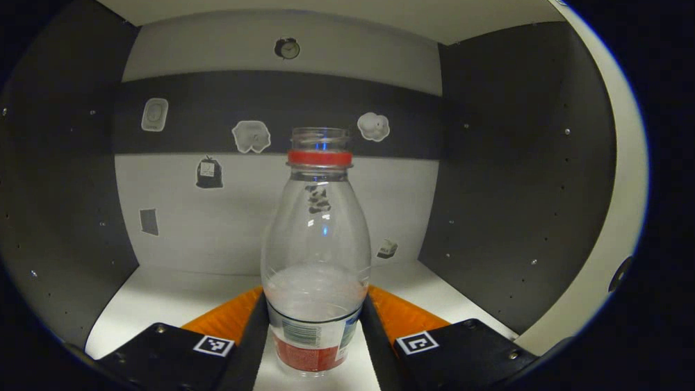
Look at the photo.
3D dist the point at x=138, y=144 to the white shelf at x=183, y=287:
23cm.
3D dist the point at x=295, y=76 to the point at x=329, y=180:
21cm.
3D dist the point at x=172, y=198 to the point at x=274, y=167:
15cm.
3D dist the point at x=354, y=54 to the point at x=388, y=192:
22cm.
distance camera to the white shelf at x=183, y=287:
22cm.
more remote of the point at x=172, y=198 and the point at x=388, y=192:
The point at x=388, y=192.
depth reading for the point at x=354, y=54:
24cm.
nearer to lens (the point at x=329, y=180 / the point at x=138, y=144):
The point at x=329, y=180.
